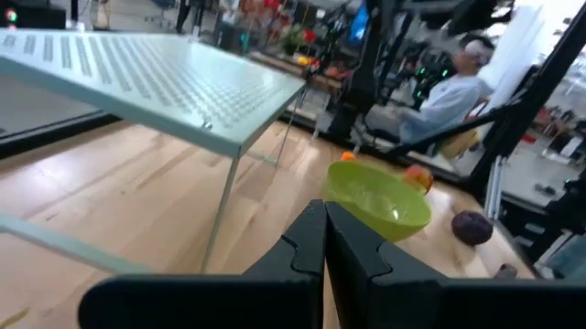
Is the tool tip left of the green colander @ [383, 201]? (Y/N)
Y
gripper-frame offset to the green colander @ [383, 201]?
12.2 centimetres right; 14.6 centimetres down; 30.8 centimetres forward
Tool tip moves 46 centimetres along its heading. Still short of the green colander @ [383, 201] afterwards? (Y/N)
N
